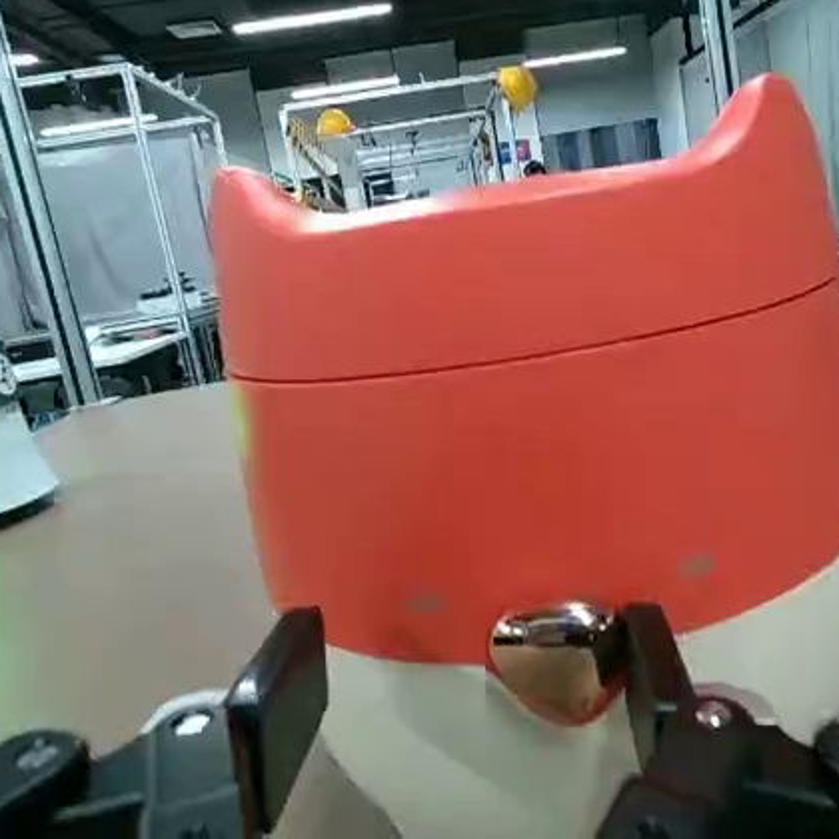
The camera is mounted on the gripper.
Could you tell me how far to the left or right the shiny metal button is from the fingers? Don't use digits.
right sixteen millimetres

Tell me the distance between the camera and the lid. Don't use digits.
one hundred forty-three millimetres

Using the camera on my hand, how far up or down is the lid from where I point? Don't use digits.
up seventy-four millimetres

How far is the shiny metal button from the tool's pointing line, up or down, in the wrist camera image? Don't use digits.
down two millimetres

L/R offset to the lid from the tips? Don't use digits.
right twelve millimetres

